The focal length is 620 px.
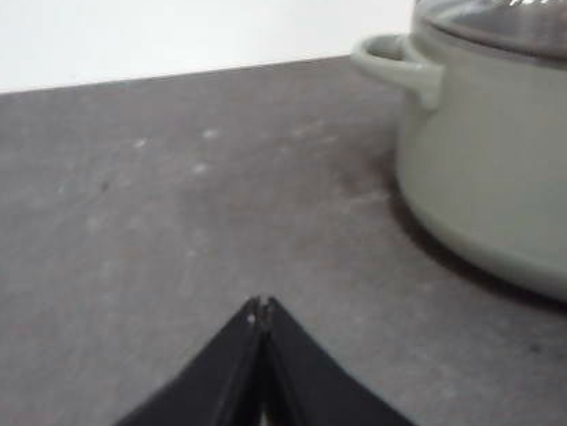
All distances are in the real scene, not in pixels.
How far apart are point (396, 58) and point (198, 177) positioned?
193 millimetres

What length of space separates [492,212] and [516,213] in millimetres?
14

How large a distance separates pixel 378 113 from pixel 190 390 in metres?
0.540

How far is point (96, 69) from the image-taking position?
735 millimetres

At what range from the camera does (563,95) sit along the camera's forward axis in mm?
278

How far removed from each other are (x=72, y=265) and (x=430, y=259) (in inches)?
8.89

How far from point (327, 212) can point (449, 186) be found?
118mm

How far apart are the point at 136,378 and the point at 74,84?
0.514 meters

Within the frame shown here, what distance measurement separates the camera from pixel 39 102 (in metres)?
0.680

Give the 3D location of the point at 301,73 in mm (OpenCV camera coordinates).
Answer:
(21, -165, 731)

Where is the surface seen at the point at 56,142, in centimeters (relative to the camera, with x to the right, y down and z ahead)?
(-21.2, -6.6, 57.5)

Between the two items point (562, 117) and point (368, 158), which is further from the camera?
point (368, 158)

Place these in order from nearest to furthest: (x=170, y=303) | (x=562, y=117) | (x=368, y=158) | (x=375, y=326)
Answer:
(x=562, y=117) < (x=375, y=326) < (x=170, y=303) < (x=368, y=158)

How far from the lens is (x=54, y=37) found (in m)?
0.708

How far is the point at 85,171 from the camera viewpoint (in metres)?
0.518

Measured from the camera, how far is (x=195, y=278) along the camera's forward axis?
0.380 metres

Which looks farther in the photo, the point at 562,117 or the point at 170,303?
the point at 170,303

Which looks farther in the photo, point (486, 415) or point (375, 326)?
point (375, 326)

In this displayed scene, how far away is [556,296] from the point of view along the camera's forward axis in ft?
1.085

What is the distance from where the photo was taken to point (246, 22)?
0.748 meters

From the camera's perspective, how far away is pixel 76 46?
71.8 cm

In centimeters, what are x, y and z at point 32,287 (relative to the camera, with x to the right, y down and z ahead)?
(-15.3, 4.5, 37.7)

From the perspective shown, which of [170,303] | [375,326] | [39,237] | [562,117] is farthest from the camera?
[39,237]
